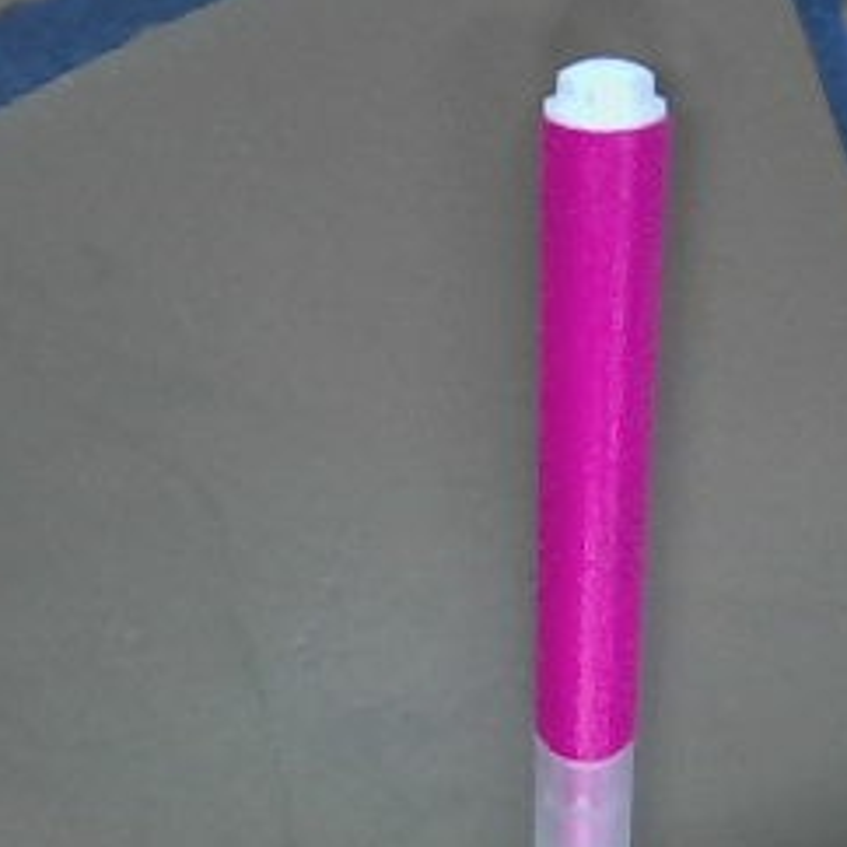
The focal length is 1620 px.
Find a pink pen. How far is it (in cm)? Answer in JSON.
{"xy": [603, 110], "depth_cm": 19.7}
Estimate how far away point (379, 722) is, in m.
0.26
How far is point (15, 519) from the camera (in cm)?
24.0
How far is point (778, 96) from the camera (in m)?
0.21
